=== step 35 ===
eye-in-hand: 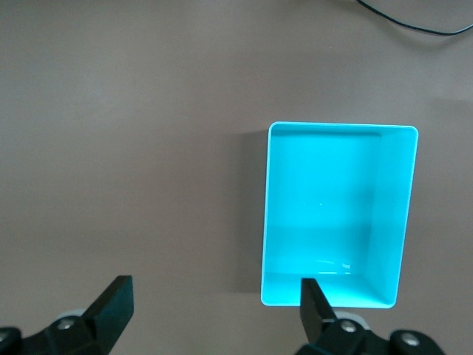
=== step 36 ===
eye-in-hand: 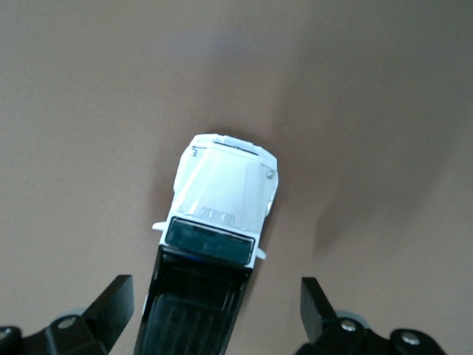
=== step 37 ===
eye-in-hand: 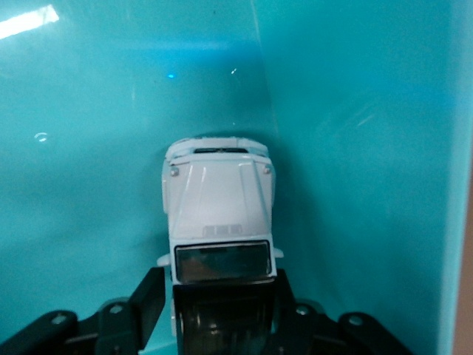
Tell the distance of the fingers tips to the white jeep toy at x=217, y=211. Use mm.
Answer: ~60 mm
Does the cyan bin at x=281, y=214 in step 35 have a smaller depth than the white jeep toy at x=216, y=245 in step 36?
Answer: nope
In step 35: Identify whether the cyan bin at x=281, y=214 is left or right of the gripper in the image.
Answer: right
